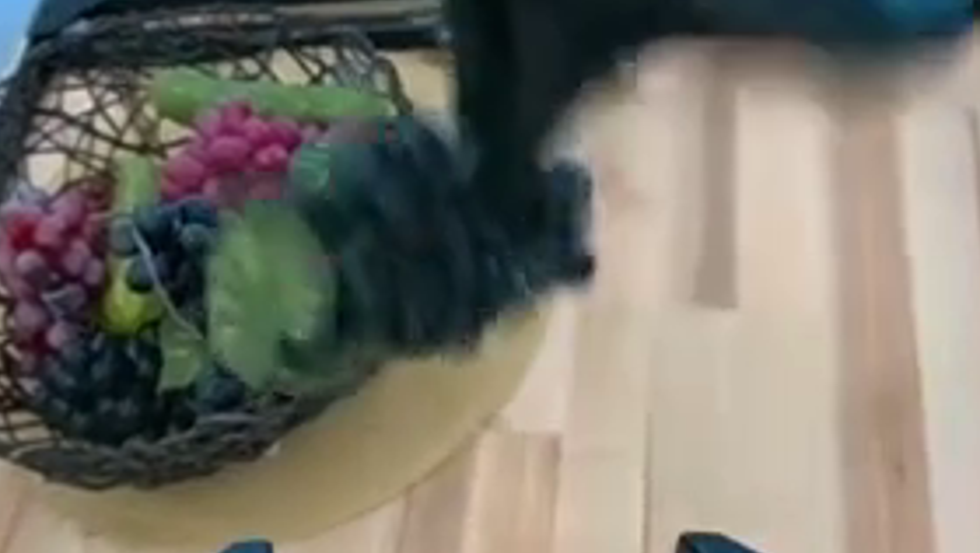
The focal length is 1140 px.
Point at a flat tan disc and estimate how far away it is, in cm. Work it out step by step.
Pixel: (393, 467)
Endpoints: (101, 540), (518, 387)
Span in pixels = sqrt((518 - 101)^2 + (540 - 387)^2) = 444 px
Real span ≈ 24.5 cm
Distance from the camera = focal length * real span / span in pixels = 1140 * 24.5 / 444 = 62.9 cm
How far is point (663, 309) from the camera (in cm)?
62.9
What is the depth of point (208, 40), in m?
0.80
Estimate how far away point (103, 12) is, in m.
0.86
